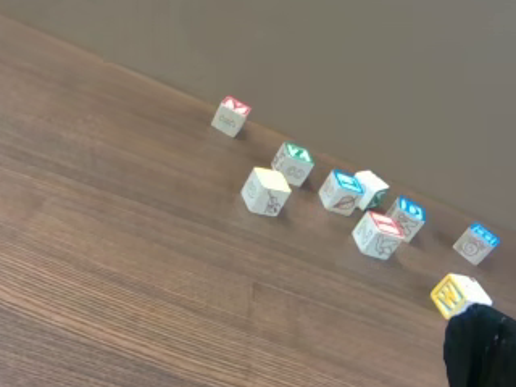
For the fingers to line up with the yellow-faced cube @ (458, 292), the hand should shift 216 millimeters to the right.
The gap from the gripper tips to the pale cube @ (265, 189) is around 369 millimeters.
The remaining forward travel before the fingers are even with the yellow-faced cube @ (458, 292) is 276 millimeters.
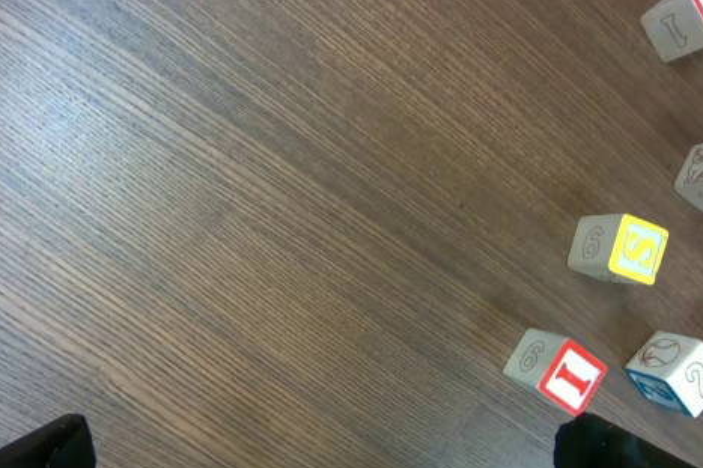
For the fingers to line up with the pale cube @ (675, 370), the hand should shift 178 millimeters to the right.
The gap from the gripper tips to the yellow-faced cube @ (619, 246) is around 207 millimeters.
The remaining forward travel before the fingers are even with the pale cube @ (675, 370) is 133 millimeters.
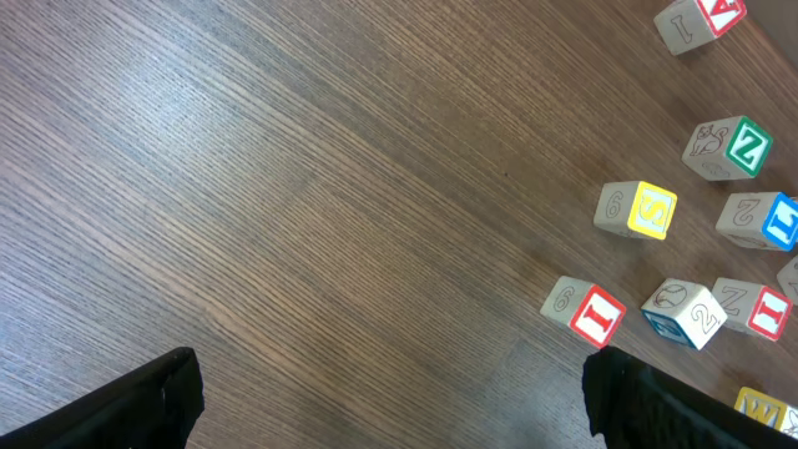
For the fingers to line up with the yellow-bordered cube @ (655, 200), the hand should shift 154 millimeters to the right.
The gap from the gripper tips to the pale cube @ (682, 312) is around 239 millimeters.
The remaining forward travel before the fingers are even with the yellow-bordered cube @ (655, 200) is 154 millimeters.
